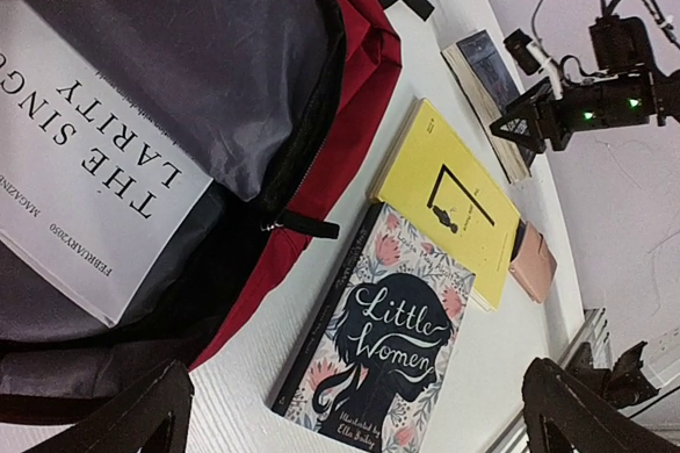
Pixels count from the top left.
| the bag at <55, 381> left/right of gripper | Left. |
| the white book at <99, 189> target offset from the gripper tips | Left 0.11 m, then up 0.02 m, then forward 0.07 m. |
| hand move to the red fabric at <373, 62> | Right 0.01 m, then up 0.04 m, then forward 0.26 m. |
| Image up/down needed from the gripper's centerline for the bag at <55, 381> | Down. |
